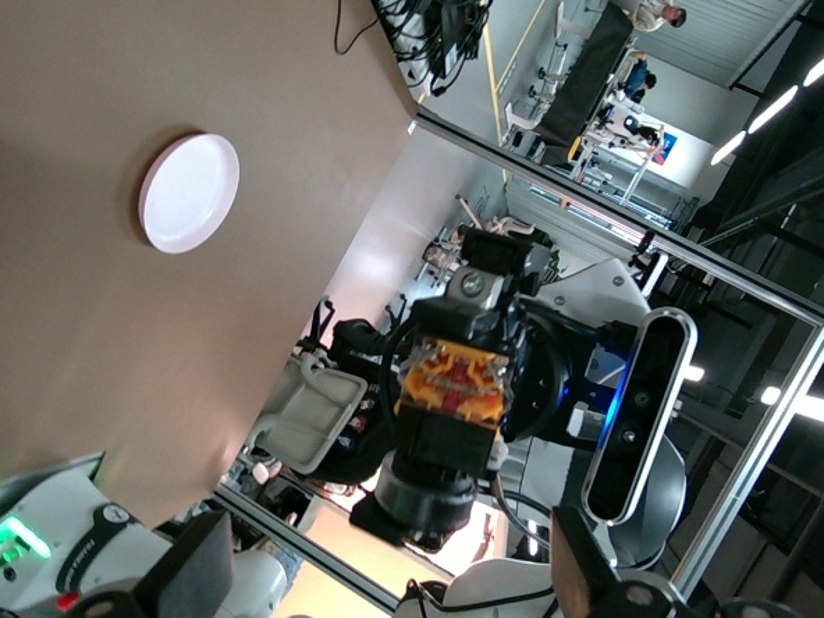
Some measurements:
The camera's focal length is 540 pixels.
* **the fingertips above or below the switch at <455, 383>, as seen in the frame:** below
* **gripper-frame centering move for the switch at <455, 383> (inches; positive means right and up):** 0.9, 0.9
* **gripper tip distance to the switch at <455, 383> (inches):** 3.8
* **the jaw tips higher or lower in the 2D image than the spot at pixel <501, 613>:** higher
